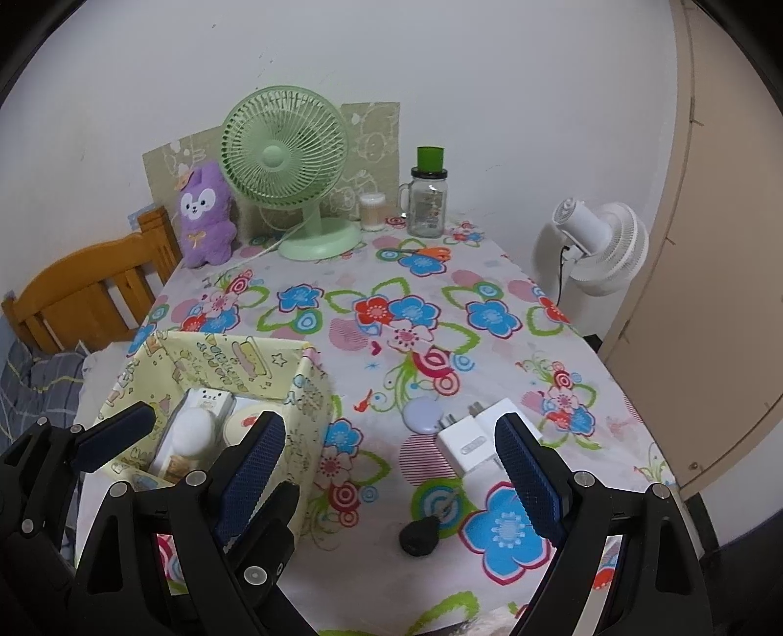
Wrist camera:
[request] Measuring distance in pixels from the image's bottom edge, which of the green lid or the white square charger plug is farther?
[reply] the green lid
[request] If the green lid tows the purple plush bunny behind it, which way is the pair heading in the image, left or right?
[reply] right
[request] If the robot visits the white rectangular packet located at (206, 406) first and then the green lid, which way does it travel between them, right or left?
[reply] right
[request] Which edge of the image, left or right, should be trimmed inward to remove the white square charger plug while keeping the green desk fan?
[reply] right
[request] Listing them left to right as the camera sees them, which should I name first, the green desk fan or the white square charger plug?
[reply] the green desk fan
[request] After applying np.flipud to the image, which would appear higher, the white square charger plug or the green desk fan?
[reply] the white square charger plug
